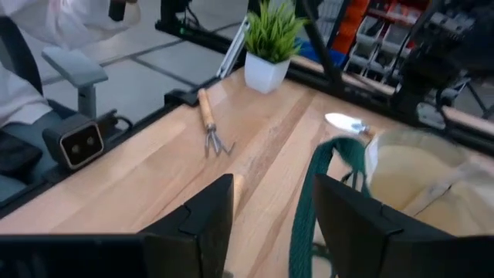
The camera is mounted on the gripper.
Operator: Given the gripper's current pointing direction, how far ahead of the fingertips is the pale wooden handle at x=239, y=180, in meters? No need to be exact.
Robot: 0.17 m
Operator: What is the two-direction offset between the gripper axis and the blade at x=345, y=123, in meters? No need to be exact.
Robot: 0.17 m to the right, 0.08 m down
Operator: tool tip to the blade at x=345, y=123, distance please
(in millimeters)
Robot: 402 mm
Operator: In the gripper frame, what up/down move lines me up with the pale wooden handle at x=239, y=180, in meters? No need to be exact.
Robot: 0.09 m down
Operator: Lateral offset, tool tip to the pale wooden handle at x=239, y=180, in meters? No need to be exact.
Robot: 0.02 m to the left
